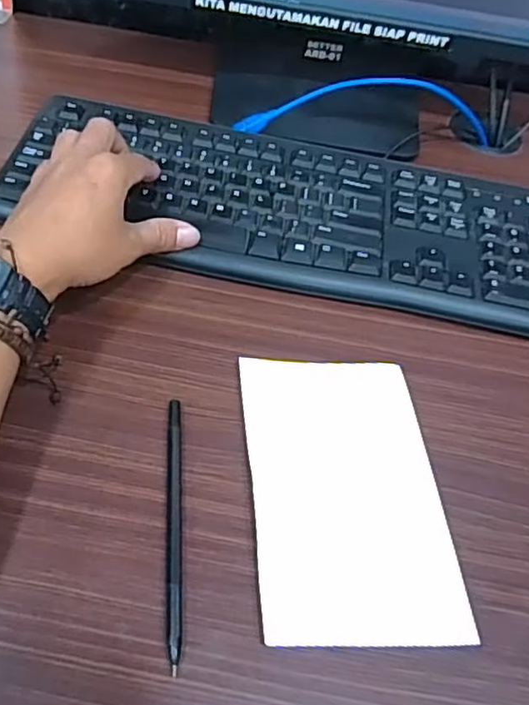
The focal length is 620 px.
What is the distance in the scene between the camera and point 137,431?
36.2 cm

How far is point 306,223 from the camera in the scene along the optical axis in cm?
45.6

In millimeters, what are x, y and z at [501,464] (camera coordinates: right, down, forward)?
(136, 63, 399)

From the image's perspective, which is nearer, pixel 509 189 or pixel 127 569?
pixel 127 569

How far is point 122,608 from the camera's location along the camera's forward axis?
1.015 ft

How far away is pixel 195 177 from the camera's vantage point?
46.4 centimetres

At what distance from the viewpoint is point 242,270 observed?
429mm

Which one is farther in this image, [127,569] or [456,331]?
[456,331]

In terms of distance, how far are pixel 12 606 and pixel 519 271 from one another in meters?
0.386

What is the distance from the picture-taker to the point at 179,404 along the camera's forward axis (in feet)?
1.221

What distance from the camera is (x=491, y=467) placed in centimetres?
39.6

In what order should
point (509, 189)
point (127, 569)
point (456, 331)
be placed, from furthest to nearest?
point (509, 189) → point (456, 331) → point (127, 569)

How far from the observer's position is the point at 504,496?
1.263 feet

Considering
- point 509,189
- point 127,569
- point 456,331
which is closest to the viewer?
point 127,569

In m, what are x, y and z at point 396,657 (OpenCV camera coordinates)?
(0.059, 0.144, 0.324)

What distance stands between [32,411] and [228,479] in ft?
0.396

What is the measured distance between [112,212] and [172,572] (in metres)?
0.206

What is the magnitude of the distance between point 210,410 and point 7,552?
13.4 cm

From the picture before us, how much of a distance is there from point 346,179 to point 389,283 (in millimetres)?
104

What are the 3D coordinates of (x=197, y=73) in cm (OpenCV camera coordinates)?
(-7.0, -27.9, 58.8)

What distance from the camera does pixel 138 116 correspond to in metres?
0.494

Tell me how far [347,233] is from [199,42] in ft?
1.060
